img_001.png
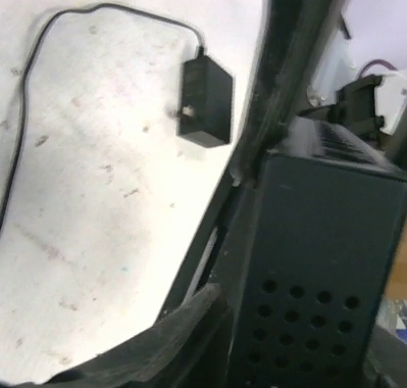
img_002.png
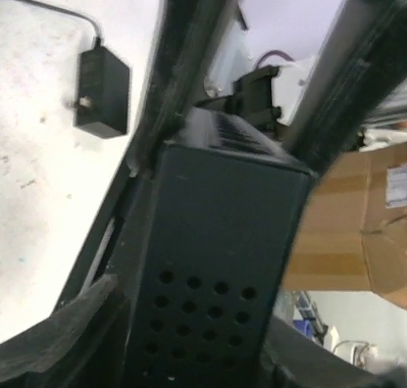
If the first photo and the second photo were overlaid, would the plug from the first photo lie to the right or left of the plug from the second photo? right
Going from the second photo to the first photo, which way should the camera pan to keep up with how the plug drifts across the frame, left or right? right
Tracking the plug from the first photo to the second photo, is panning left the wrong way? no
